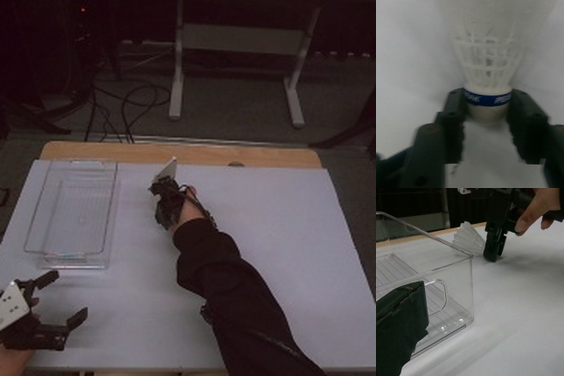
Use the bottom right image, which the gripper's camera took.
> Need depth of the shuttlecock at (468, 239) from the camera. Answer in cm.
36.0 cm.
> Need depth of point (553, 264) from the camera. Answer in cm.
33.2 cm.
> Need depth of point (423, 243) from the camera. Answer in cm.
24.9 cm.
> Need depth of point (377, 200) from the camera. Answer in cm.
159.8 cm.
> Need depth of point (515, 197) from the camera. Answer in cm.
28.3 cm.
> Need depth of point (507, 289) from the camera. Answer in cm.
27.0 cm.
